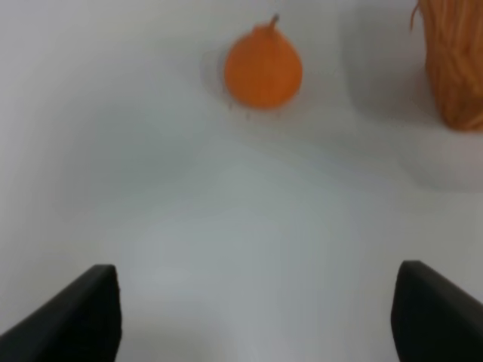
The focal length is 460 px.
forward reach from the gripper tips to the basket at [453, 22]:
34.6 centimetres
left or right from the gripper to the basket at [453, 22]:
right
